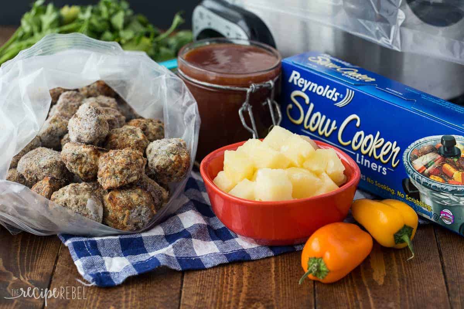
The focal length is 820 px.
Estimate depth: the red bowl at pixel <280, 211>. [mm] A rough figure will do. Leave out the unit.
589
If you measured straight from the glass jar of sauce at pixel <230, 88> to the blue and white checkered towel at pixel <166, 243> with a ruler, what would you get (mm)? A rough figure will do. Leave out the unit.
155
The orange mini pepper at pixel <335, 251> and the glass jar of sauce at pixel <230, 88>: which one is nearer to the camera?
orange mini pepper
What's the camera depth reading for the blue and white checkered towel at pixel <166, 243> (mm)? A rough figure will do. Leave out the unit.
617
